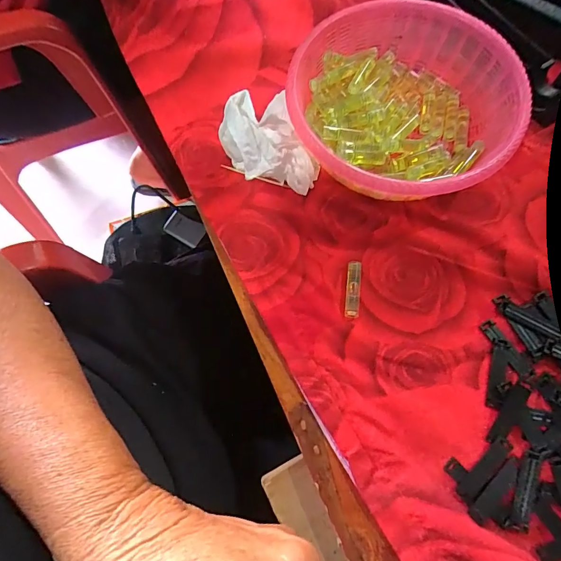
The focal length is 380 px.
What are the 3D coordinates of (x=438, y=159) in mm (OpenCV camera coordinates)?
(121, -92, 288)

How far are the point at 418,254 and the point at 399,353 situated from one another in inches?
2.95

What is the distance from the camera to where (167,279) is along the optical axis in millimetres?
354

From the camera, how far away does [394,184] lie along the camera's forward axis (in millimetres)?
251

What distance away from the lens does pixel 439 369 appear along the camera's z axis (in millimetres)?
262

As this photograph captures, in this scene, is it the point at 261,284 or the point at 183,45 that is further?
the point at 183,45

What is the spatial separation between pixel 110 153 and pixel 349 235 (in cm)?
76.0

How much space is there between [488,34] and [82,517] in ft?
1.285

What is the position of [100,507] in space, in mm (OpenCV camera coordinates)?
(-72, 90, 152)

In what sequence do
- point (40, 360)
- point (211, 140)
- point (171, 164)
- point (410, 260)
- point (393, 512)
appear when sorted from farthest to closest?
point (171, 164), point (211, 140), point (410, 260), point (393, 512), point (40, 360)

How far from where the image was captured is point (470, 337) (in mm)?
268

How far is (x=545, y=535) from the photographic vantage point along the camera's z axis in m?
0.229

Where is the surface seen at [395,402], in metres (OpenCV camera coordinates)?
(0.077, 0.081, 0.254)

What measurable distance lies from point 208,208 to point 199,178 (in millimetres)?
26

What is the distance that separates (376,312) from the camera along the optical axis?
0.894 ft

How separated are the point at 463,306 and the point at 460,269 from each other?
0.028 meters

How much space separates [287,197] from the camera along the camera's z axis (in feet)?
0.981

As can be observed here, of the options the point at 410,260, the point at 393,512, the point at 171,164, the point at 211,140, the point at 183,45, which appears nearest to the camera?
the point at 393,512

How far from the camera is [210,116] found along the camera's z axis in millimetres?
320

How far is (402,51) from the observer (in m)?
0.328

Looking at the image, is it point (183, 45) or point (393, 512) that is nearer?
point (393, 512)

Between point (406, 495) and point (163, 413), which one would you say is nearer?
point (406, 495)

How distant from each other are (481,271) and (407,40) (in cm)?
20.7
